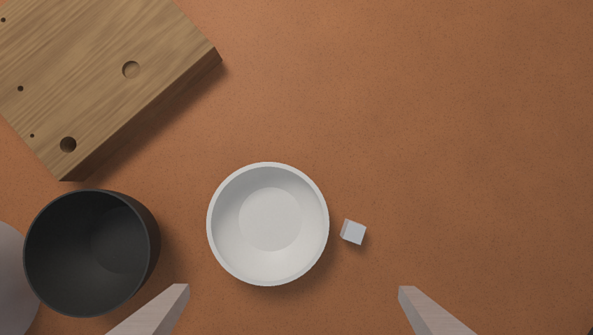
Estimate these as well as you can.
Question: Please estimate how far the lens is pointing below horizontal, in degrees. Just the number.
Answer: 87

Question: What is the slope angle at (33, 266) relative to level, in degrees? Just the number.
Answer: 86

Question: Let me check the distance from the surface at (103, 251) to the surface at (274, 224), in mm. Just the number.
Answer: 195

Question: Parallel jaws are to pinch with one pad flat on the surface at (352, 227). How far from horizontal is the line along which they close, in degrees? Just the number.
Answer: 90

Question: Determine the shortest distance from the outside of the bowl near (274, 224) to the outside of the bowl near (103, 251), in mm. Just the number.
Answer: 47

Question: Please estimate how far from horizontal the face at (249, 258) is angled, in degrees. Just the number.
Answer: 41

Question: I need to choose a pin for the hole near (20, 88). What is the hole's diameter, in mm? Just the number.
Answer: 7

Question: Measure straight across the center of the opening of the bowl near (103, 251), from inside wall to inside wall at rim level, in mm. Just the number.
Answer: 114

